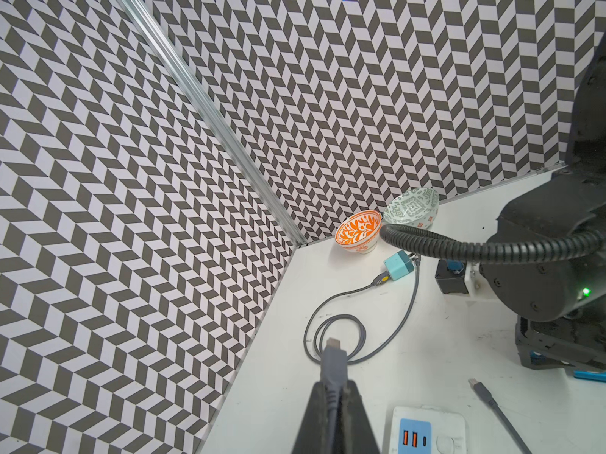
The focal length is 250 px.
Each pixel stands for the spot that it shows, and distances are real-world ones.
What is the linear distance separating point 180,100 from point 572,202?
70.2 cm

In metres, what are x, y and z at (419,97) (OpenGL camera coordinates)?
(0.239, 0.243, -0.514)

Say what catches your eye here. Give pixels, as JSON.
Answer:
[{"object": "grey cable plug", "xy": [333, 361]}]

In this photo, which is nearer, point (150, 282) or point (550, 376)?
point (550, 376)

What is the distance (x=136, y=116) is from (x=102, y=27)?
0.500 ft

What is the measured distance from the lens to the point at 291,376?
1.450ft

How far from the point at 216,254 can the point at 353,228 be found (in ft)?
1.083

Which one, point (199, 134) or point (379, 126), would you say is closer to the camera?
point (379, 126)

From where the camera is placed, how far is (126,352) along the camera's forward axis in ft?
1.374

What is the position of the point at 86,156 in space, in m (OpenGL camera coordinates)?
(-0.349, 0.104, -0.453)

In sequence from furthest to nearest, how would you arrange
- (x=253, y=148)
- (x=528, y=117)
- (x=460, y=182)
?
1. (x=253, y=148)
2. (x=460, y=182)
3. (x=528, y=117)

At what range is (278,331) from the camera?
1.801 feet

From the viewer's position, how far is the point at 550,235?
0.120m

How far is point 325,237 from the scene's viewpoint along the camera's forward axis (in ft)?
2.388

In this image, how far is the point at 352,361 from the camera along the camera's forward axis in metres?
0.389

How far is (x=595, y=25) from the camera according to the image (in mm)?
377

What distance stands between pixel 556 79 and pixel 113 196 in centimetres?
79.0

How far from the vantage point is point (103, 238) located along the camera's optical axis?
44.0 centimetres
